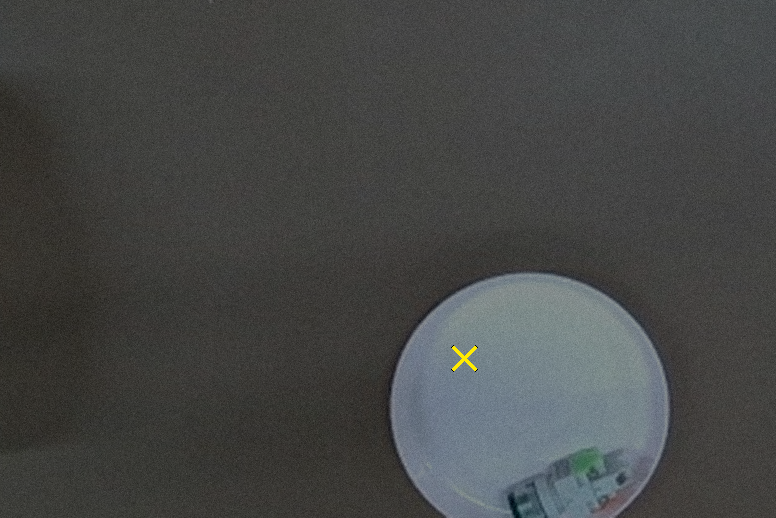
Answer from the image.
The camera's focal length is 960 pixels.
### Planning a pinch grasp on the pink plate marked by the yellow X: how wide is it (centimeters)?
18.2 cm.

